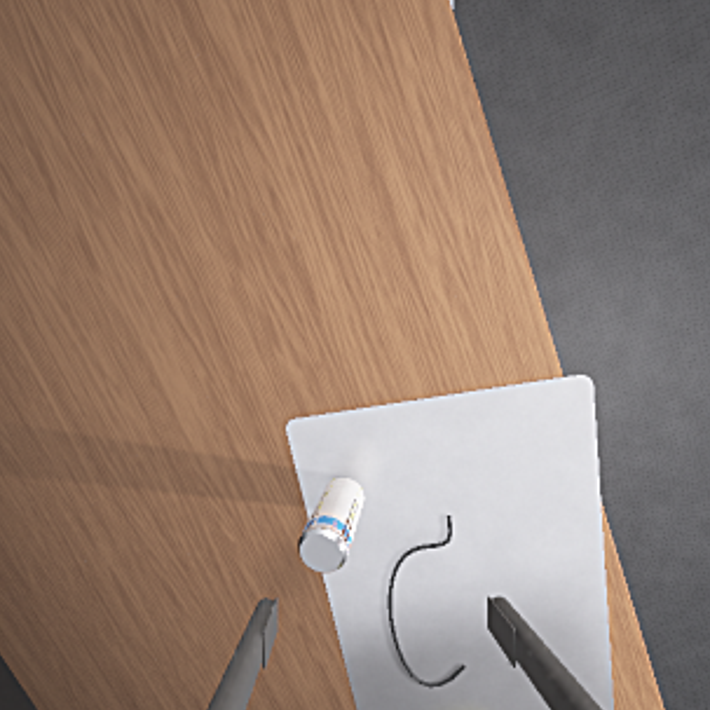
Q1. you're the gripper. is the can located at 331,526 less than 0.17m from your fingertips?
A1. no

